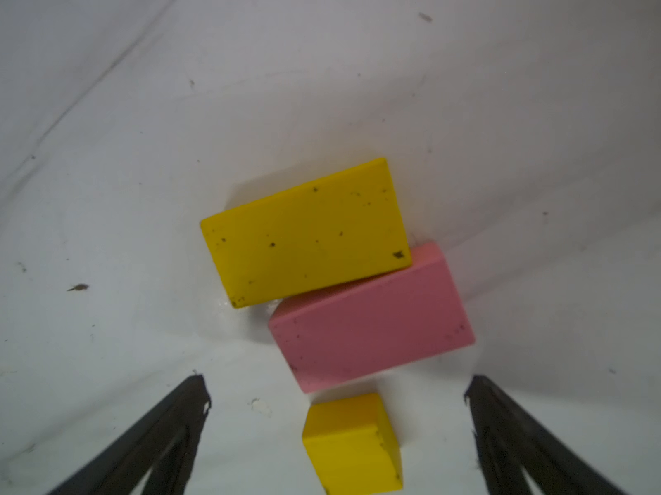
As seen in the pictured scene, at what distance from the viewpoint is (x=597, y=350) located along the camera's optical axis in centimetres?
9.5

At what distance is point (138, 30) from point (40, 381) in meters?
0.160

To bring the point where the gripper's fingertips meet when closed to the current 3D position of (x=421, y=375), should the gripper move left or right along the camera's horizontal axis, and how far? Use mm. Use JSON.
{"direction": "right", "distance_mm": 33}

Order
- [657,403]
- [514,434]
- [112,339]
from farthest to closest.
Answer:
[112,339] > [657,403] > [514,434]

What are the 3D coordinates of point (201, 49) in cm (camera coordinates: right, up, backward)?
(-4.0, 5.8, -8.5)

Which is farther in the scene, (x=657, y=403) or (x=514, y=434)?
(x=657, y=403)

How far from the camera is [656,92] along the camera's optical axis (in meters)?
0.071

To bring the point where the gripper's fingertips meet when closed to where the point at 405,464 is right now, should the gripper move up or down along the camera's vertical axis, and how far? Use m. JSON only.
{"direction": "down", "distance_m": 0.040}

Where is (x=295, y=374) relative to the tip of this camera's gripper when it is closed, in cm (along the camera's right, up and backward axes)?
(-1.4, 0.6, -0.2)

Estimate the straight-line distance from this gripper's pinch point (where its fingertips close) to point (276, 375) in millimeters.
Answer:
34

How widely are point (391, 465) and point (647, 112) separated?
0.424ft

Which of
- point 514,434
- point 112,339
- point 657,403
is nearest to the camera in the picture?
point 514,434

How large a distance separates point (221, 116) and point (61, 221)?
0.265ft

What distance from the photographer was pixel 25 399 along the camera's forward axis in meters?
0.147

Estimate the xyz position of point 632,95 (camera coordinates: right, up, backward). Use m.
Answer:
(0.082, 0.038, -0.072)

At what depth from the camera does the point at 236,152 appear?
0.093m

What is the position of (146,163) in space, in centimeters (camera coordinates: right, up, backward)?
(-6.6, 2.8, -9.9)

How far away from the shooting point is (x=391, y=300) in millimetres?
85

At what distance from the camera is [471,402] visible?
97 millimetres

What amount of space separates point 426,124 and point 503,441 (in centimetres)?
8.9

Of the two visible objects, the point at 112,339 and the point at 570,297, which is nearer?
the point at 570,297

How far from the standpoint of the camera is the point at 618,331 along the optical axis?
9.2cm

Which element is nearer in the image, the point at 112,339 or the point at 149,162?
the point at 149,162

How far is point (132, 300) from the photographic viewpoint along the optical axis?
118 mm

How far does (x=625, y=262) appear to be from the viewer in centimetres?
8.5

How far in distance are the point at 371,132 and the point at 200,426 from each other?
109 mm

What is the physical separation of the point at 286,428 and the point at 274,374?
27 mm
